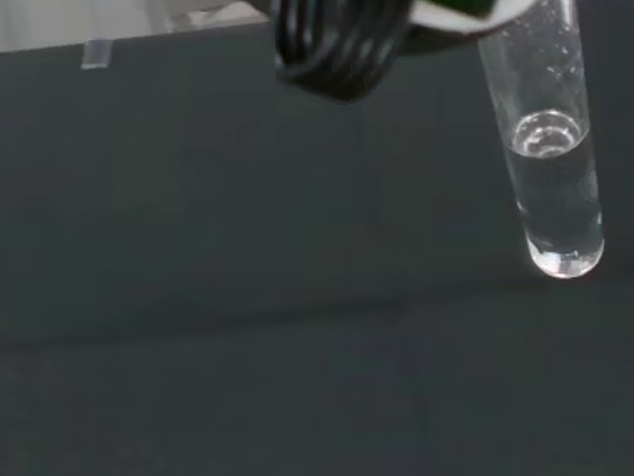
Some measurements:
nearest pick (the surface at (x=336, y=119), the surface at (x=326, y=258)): The surface at (x=326, y=258)
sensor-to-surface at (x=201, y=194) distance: 650 millimetres
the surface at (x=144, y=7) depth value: 1415 millimetres
